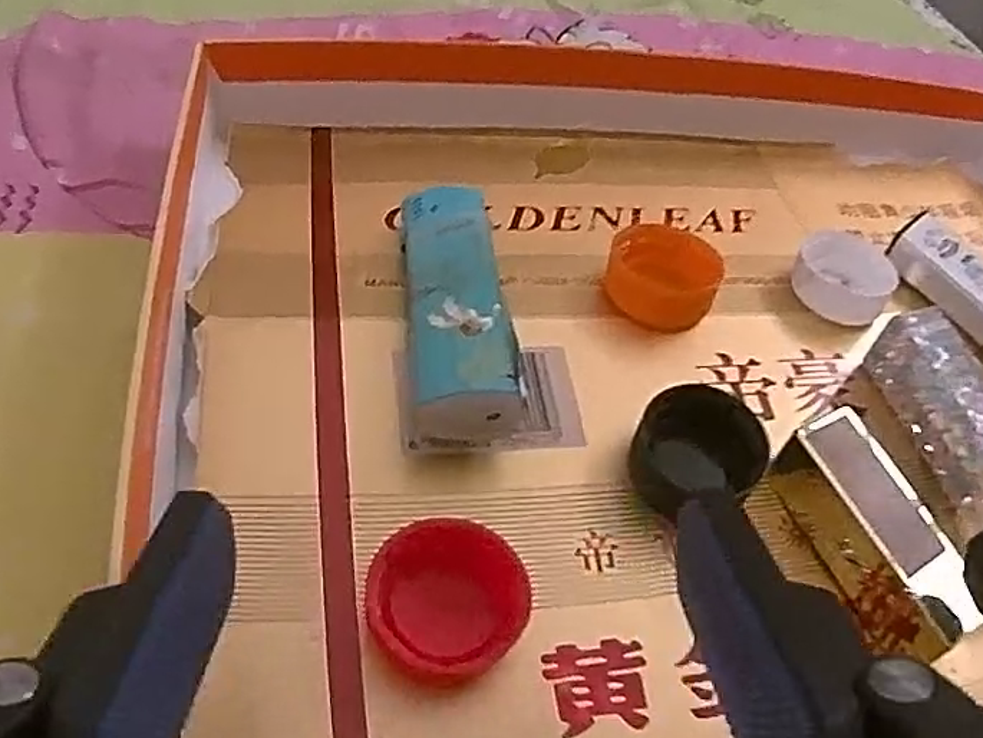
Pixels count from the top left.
> If you slide a card upward over the picture from the bottom, which of the red bottle cap at (451, 599) or the orange cap at (666, 274) disappears sooner?
the red bottle cap
> If you rotated this photo by 180 degrees, would the red bottle cap at (451, 599) be the lower of the two, compared with the white cap at (841, 274)?
no
> Which has fewer pixel columns between it and the image's right edge: the red bottle cap at (451, 599) or the orange cap at (666, 274)?
the orange cap
> Suppose the robot spins its wrist half a turn around the camera's viewing axis. Would the white cap at (841, 274) then appear right or left of the orange cap at (666, 274)?
left
> After a quarter turn counterclockwise, is the white cap at (841, 274) below or above the red bottle cap at (451, 599)?
above
